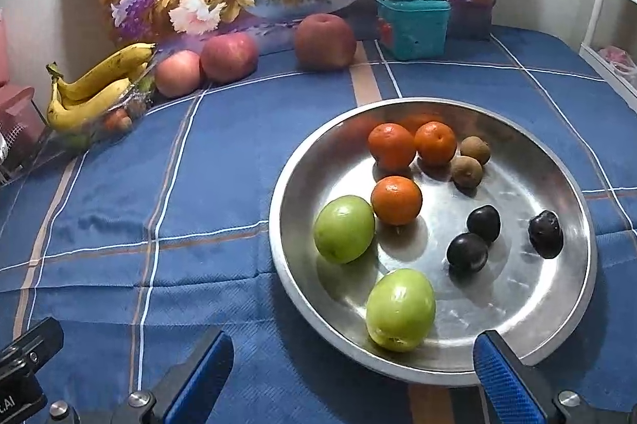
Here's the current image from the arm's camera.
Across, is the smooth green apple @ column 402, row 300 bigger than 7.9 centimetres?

No.

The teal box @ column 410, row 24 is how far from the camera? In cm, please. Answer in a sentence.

The depth is 30.5 centimetres.

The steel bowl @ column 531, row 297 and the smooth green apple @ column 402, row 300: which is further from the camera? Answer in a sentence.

It would be the steel bowl.

